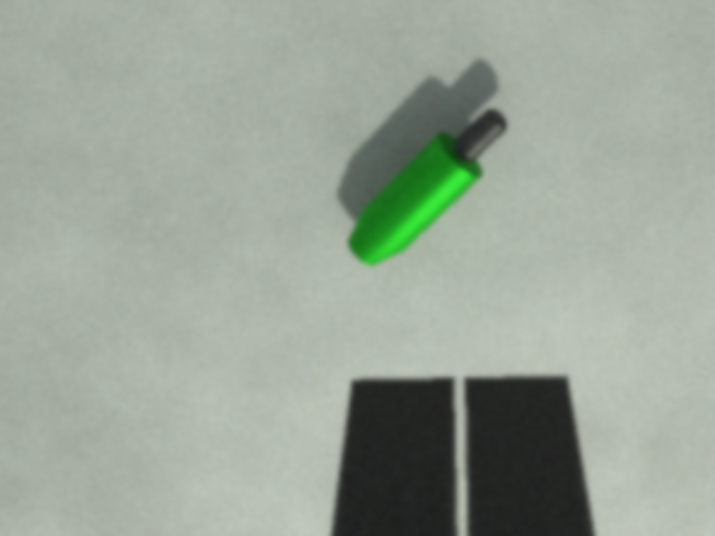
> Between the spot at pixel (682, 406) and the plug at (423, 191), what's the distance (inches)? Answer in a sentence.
The direct distance between the spot at pixel (682, 406) and the plug at (423, 191) works out to 3.4in.
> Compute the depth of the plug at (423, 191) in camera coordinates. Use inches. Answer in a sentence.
The distance from the camera to the plug at (423, 191) is 7.3in.
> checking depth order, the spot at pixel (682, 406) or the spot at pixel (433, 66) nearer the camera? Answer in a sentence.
Looking at the spot at pixel (682, 406) and the spot at pixel (433, 66), the camera sits closer to the spot at pixel (433, 66).
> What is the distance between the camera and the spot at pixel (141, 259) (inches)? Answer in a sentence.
Relative to the camera, the spot at pixel (141, 259) sits at a depth of 8.4in.
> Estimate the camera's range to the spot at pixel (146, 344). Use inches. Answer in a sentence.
Measured from the camera, the spot at pixel (146, 344) is 8.9in away.
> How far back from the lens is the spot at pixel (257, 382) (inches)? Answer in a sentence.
The camera is separated from the spot at pixel (257, 382) by 9.0in.
